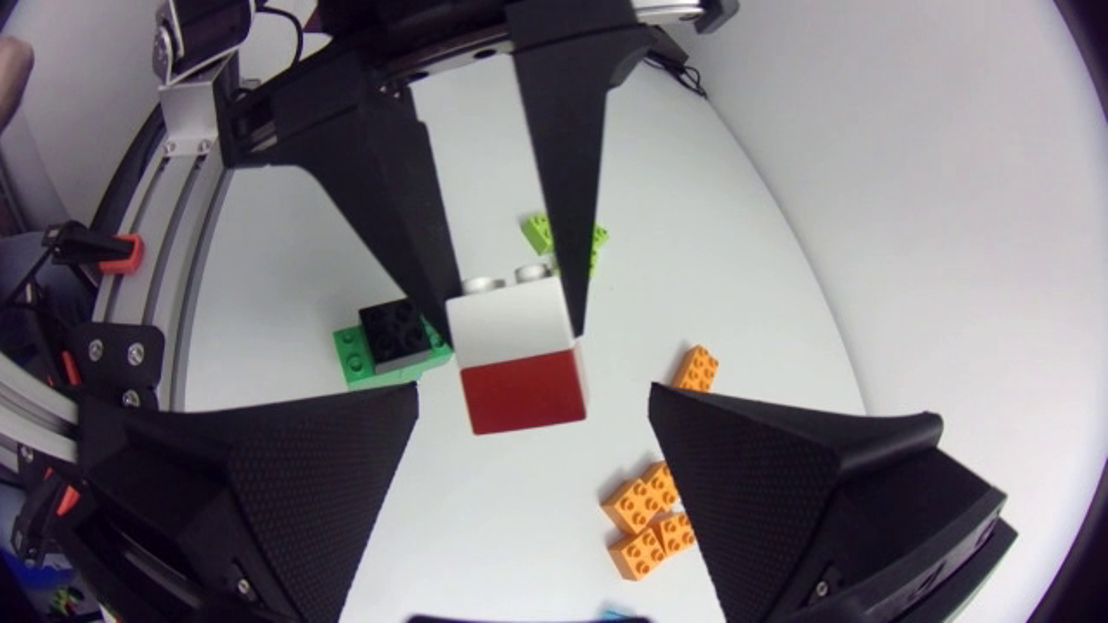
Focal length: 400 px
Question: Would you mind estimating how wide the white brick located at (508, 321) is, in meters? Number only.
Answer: 0.018

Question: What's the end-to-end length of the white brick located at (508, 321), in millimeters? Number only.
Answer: 31

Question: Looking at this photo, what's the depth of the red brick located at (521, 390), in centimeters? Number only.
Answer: 10.1

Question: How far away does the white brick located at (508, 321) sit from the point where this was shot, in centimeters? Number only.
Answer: 10.2

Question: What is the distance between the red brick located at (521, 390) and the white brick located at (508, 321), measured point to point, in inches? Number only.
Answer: 0.7

